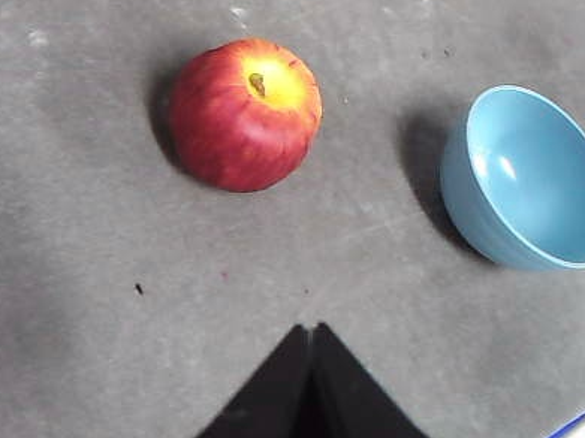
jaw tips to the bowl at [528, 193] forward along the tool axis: 33 cm
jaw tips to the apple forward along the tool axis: 20 cm
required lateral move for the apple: left
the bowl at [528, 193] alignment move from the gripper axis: 15 cm right, then 10 cm down
